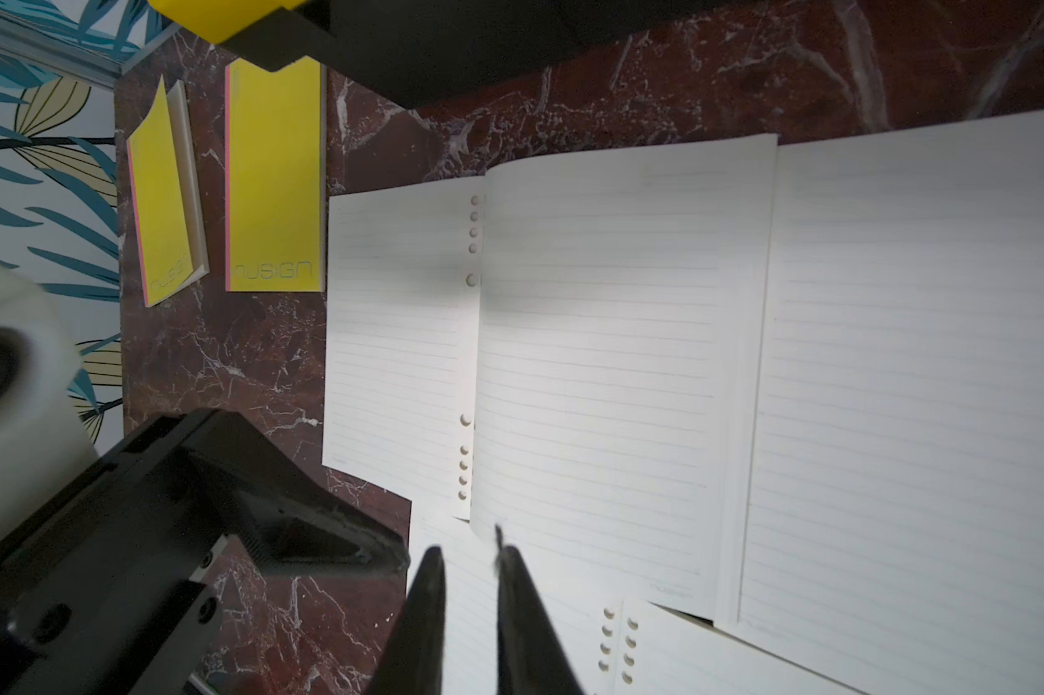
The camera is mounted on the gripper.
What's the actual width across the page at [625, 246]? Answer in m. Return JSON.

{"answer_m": 0.148}

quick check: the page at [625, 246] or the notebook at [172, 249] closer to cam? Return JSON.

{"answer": "page"}

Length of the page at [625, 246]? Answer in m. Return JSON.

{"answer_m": 0.219}

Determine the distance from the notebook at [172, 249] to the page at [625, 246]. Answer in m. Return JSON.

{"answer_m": 0.507}

